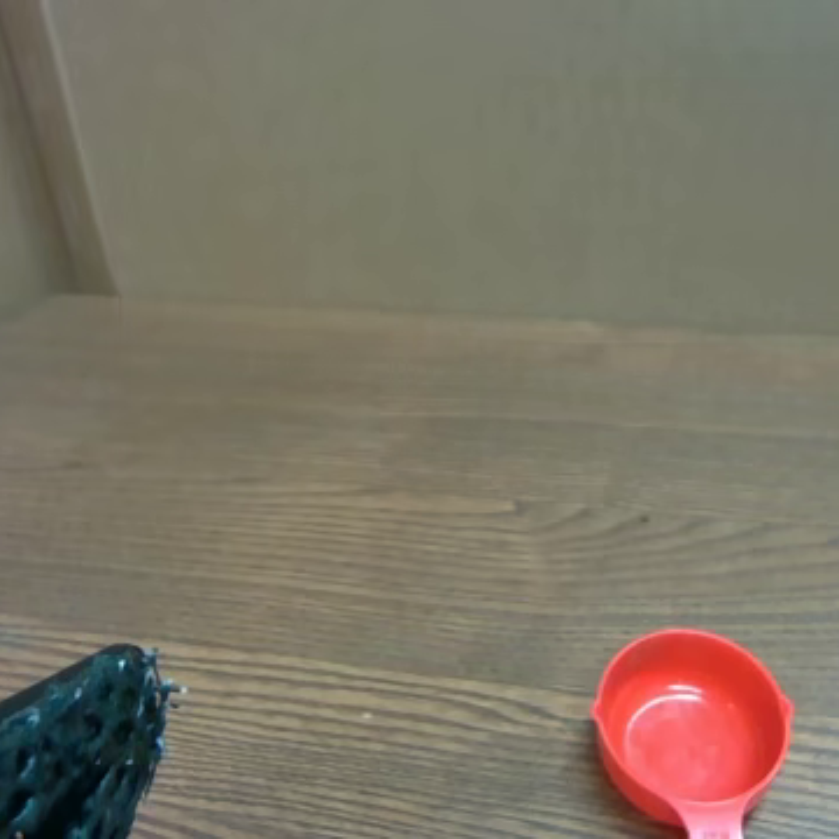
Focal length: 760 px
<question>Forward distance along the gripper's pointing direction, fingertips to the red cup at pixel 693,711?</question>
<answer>5.2 inches</answer>
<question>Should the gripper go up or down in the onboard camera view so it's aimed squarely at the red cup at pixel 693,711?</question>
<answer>down</answer>
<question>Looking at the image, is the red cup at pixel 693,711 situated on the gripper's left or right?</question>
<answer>right</answer>
